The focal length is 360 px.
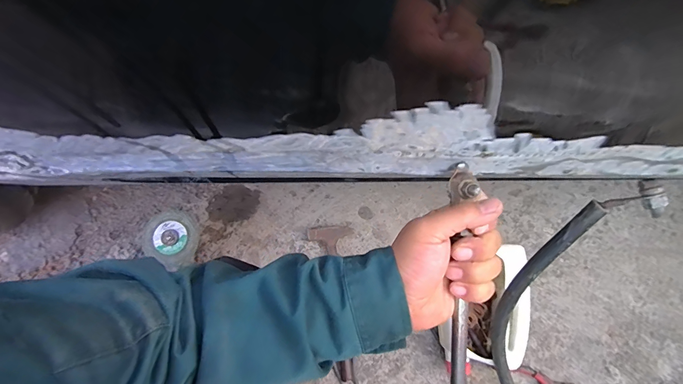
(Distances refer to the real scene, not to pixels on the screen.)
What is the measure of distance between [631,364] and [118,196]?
3.621 ft

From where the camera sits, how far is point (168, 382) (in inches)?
10.87

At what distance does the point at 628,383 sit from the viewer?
2.345 feet

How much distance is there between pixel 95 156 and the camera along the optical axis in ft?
0.982

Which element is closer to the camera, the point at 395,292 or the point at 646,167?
the point at 395,292

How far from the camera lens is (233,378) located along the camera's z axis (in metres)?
0.283

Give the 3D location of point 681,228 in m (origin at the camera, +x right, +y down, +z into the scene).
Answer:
(0.741, 0.080, 0.792)

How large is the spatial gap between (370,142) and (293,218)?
494mm

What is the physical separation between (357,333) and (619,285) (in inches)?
28.77

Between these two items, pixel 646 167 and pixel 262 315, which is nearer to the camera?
pixel 262 315

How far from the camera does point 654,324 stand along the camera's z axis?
0.741m

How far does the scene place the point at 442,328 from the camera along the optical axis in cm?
68.2

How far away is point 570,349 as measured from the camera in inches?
28.55

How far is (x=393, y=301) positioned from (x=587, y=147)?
0.677ft

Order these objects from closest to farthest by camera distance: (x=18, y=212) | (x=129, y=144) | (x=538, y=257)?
(x=129, y=144), (x=538, y=257), (x=18, y=212)

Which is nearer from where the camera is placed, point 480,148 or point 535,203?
point 480,148

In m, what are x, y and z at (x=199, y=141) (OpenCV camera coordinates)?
(-0.108, -0.039, 0.278)

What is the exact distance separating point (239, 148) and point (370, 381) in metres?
0.580

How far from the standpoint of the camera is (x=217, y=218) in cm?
76.1

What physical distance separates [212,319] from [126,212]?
0.593m

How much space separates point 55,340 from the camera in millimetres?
215

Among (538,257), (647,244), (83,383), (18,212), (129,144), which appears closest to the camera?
(83,383)

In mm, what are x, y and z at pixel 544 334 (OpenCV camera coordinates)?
(408, 286, 729)
